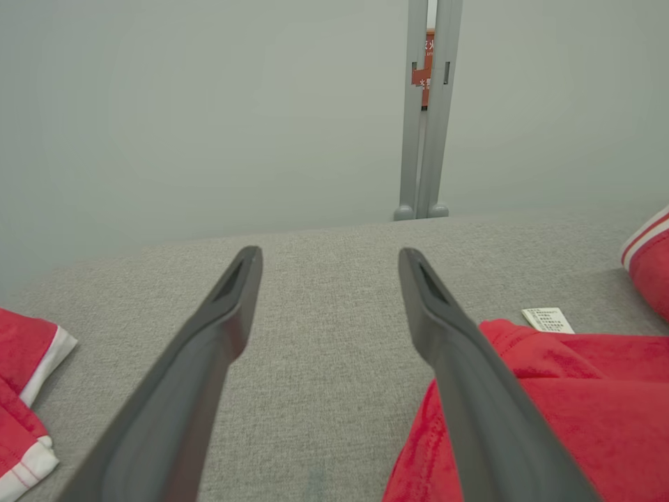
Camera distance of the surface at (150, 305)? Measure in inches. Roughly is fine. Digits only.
11

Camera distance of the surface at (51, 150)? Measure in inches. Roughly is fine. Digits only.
22

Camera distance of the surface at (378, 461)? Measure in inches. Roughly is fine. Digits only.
7

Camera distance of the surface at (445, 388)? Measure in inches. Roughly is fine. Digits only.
3

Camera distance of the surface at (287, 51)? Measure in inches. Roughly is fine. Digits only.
21

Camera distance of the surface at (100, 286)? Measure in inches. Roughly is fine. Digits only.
12

